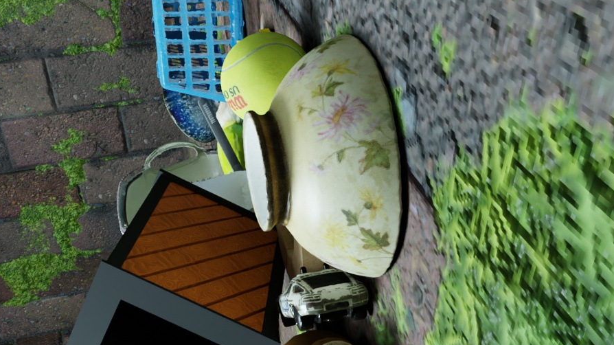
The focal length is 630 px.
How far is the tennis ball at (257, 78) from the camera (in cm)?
44.6
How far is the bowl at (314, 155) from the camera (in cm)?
37.2
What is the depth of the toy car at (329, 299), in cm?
43.2
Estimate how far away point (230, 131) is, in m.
0.751
